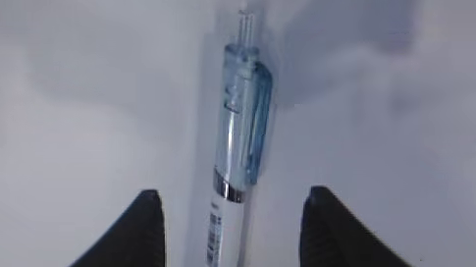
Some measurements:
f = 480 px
**how far ahead of the gripper tips is the grey-blue pen near <247, 80> along its axis
Reply in plain English.**
3.8 centimetres more.

**The gripper should point straight at the grey-blue pen near <247, 80>. How far must it move in each in-plane direction? Reply in plain English.**
Adjust 0.7 centimetres to the right and 1.8 centimetres up.

